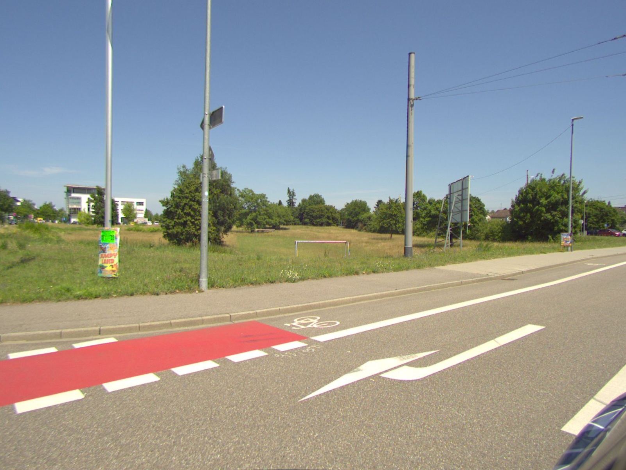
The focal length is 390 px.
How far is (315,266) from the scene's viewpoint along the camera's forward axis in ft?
46.4

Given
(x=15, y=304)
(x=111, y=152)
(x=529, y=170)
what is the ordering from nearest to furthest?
1. (x=15, y=304)
2. (x=111, y=152)
3. (x=529, y=170)

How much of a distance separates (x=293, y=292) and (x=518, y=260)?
45.5ft

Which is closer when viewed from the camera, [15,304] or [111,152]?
[15,304]

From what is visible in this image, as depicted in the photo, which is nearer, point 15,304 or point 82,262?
point 15,304

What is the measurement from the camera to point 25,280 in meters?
9.29

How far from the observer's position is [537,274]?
14.5 metres

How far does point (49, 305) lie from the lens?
22.3 ft

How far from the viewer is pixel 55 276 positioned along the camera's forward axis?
413 inches

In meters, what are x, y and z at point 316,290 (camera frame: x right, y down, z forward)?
(0.07, 1.24, 9.04)

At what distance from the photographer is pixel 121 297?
7.45 m

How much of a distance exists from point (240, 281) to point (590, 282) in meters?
10.7

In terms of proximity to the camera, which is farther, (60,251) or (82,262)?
(60,251)

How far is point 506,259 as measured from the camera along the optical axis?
18.5 metres

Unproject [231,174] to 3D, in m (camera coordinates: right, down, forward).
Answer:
(-12.28, -8.73, 57.66)

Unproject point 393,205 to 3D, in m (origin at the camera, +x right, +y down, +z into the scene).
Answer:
(16.08, -5.82, 79.62)

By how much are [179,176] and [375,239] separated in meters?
39.8

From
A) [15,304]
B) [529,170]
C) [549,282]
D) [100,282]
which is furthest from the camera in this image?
[529,170]

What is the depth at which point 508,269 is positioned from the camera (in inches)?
595

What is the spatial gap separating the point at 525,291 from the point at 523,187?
65537 mm

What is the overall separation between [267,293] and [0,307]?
4.95m

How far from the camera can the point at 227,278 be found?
9572mm

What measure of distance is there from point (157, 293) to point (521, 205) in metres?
69.6
